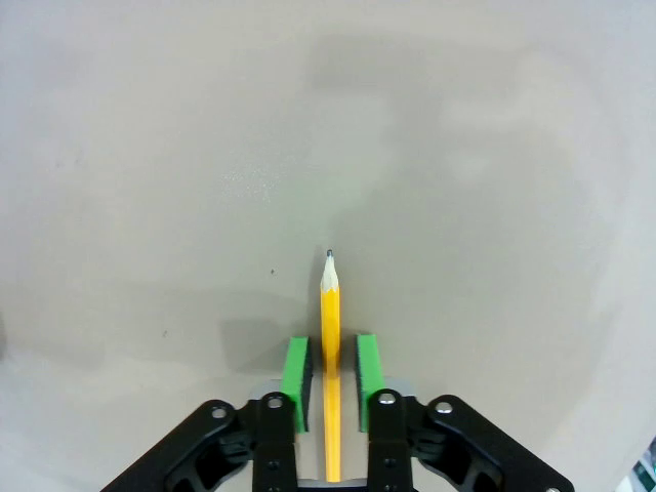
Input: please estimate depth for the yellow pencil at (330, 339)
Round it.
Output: 15 cm
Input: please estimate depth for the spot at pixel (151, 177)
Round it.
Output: 13 cm
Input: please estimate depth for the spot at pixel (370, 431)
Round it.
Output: 9 cm
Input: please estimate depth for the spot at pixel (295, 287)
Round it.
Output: 15 cm
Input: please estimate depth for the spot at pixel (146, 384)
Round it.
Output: 17 cm
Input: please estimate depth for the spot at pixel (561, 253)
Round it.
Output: 15 cm
